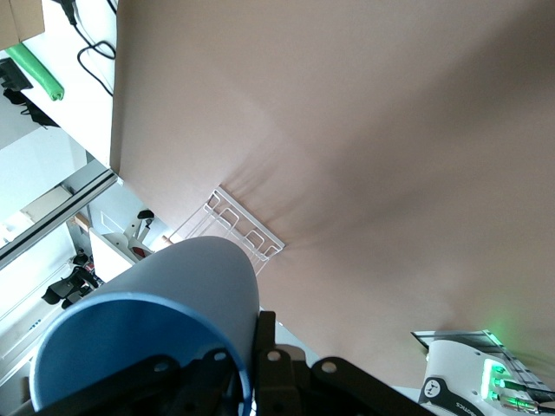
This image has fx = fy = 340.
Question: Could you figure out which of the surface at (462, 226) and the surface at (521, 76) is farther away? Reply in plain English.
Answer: The surface at (462, 226), it's more distant.

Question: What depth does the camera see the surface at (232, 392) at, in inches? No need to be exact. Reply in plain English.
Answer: About 4 in from the camera.

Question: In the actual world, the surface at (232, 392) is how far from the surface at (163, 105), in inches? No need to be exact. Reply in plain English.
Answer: It comes to 29 in.

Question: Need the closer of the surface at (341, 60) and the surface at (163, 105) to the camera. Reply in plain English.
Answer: Going with the surface at (341, 60).

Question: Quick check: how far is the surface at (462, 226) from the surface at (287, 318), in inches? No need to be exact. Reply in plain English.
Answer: Estimated: 34 in.

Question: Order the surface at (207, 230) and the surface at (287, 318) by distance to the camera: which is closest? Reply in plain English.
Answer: The surface at (207, 230) is closer.

